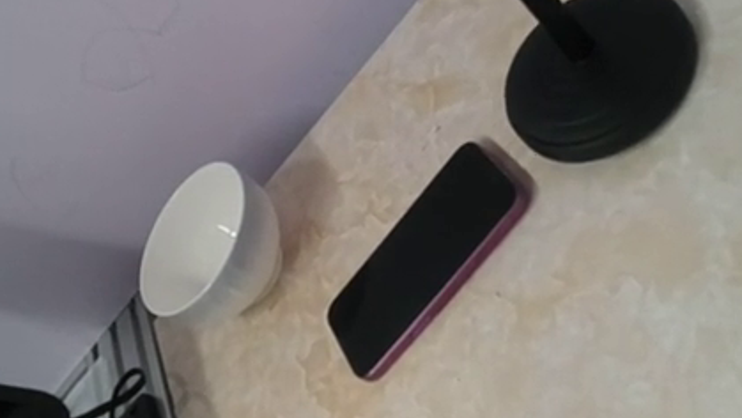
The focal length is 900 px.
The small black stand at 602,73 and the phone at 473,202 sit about 10.4 centimetres from each other.
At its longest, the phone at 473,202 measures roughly 15.1 centimetres.
